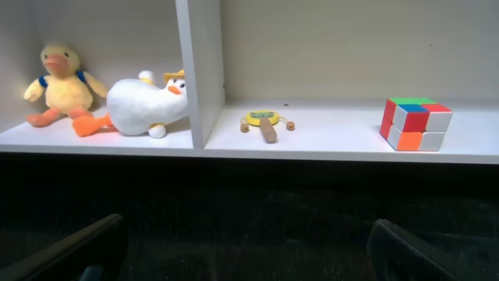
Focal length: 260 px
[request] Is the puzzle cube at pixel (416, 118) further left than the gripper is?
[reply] No
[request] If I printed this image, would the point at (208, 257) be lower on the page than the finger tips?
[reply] Yes
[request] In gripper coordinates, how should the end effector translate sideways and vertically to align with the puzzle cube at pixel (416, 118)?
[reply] Right: 18.8 cm, down: 3.8 cm
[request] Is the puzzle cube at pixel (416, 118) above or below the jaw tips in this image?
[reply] Above
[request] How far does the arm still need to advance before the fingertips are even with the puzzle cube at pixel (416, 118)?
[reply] 19.8 cm
